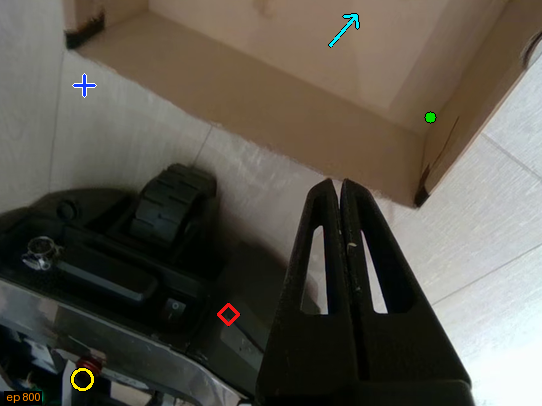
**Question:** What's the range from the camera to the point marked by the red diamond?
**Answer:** 40.1 centimeters

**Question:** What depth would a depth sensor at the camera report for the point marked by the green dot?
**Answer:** 38.8 centimeters

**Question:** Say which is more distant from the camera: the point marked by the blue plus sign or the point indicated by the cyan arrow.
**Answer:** the point marked by the blue plus sign

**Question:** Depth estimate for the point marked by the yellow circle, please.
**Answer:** 60.0 centimeters

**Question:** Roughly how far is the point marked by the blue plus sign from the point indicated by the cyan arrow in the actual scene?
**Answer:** 35.5 centimeters

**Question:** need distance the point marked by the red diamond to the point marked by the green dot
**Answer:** 27.9 centimeters

